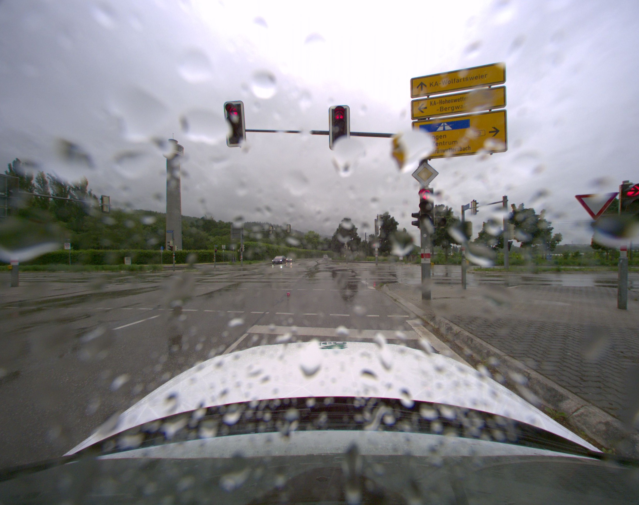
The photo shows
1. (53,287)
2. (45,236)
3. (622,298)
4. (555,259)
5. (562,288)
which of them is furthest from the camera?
(45,236)

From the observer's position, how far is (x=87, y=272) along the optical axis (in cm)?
2624

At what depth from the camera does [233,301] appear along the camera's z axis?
762 centimetres

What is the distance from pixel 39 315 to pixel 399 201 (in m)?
10.8

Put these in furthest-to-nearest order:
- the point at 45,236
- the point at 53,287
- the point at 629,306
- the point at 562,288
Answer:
the point at 45,236 > the point at 53,287 > the point at 562,288 > the point at 629,306

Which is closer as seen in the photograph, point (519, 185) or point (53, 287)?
point (519, 185)

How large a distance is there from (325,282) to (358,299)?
458 cm

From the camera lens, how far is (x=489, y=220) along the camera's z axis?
167 ft

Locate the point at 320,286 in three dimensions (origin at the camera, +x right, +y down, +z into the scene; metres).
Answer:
(-0.17, 1.62, 10.98)

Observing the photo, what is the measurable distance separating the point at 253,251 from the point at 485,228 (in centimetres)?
4932

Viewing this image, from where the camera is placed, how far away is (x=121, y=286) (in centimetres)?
1272

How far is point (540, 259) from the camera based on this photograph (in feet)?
120

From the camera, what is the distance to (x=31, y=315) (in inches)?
253

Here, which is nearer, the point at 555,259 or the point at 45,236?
the point at 555,259

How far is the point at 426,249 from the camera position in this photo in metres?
7.57

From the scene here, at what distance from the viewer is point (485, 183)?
723 cm

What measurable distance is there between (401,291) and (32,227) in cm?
11459

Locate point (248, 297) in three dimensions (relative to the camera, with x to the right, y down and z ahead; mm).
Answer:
(-2714, 1621, 8558)

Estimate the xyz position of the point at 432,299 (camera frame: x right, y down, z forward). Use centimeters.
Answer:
(333, 148, 736)

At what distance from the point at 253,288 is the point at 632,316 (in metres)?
11.7

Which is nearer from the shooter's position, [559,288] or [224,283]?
[559,288]

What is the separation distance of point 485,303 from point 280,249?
59770 mm

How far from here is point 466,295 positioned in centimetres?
815
